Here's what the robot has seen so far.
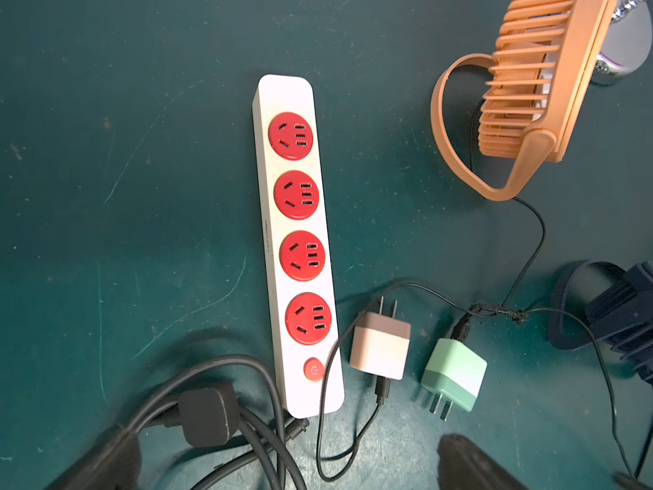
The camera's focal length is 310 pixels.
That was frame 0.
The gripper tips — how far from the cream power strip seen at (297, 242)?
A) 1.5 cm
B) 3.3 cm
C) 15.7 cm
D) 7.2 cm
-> C
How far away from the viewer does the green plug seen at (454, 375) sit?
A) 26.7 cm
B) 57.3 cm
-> A
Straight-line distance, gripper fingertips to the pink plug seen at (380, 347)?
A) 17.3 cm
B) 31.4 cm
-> A
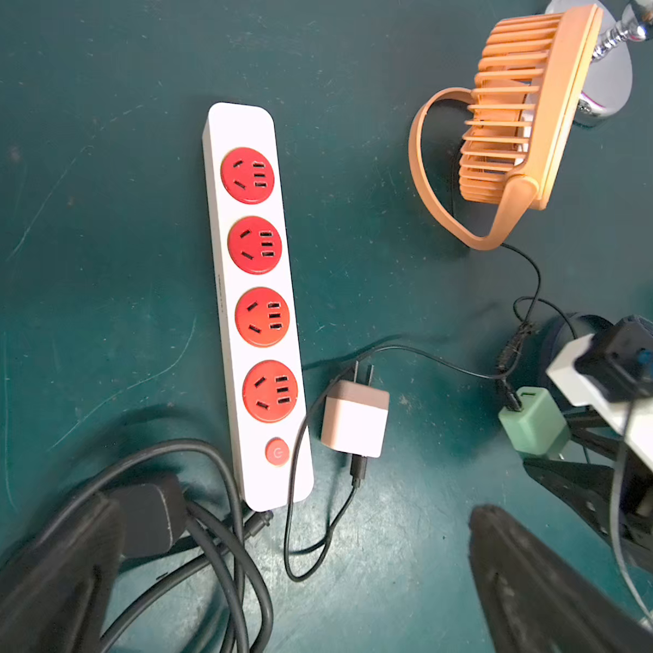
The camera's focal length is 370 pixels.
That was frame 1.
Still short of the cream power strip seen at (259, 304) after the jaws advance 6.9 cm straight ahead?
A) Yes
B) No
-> A
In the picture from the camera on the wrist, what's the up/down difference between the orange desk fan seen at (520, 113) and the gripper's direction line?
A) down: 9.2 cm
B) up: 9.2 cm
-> B
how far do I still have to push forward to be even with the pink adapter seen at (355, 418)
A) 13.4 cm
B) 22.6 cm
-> A
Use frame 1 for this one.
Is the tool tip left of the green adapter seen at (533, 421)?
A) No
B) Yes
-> B
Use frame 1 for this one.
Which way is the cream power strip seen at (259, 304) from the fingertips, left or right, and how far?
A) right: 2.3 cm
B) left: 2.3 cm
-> B
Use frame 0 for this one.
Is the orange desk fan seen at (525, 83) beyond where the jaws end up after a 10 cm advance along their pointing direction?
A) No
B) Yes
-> B
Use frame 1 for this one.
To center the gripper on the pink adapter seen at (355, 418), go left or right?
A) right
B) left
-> A
